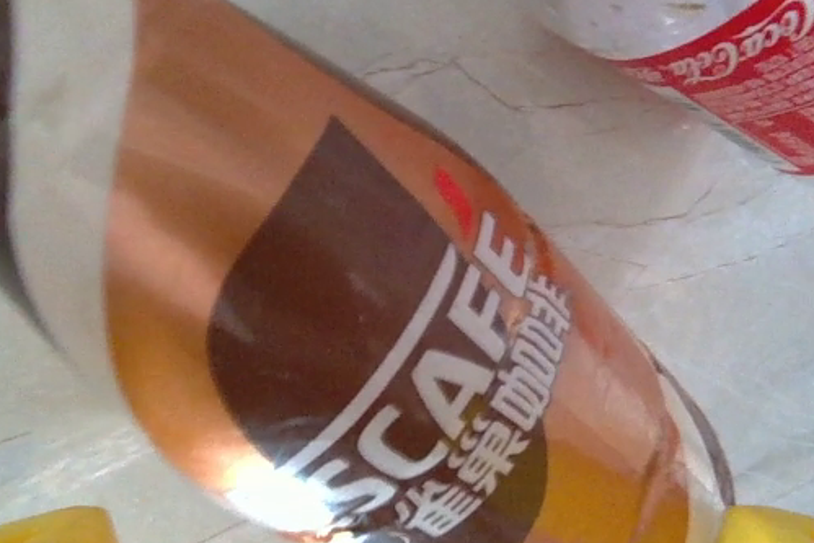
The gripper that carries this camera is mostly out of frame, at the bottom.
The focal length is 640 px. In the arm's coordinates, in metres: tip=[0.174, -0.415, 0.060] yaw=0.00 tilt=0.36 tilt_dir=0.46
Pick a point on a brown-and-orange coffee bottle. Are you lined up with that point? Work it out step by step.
Brown-and-orange coffee bottle: at (389, 364)
Going straight down, the gripper lands at: (415, 541)
Offset right in the picture ≈ -0.008 m
Offset up in the picture ≈ 0.036 m
Picture right, in the arm's axes = (cos(yaw), sin(yaw)) = (cos(0.00), sin(0.00)) = (1.000, 0.000)
Picture up, in the arm's axes = (-sin(yaw), cos(yaw)) = (0.000, 1.000)
Move = offset right * picture right + offset up * picture up = -0.008 * (1.000, 0.000) + 0.036 * (0.000, 1.000) = (-0.008, 0.036) m
Goal = tip + move = (0.174, -0.415) + (-0.008, 0.036) = (0.166, -0.379) m
Length of the move = sqrt((-0.008)^2 + 0.036^2) = 0.037 m
Lined up (within 0.02 m)? 0.037 >= 0.02, so no
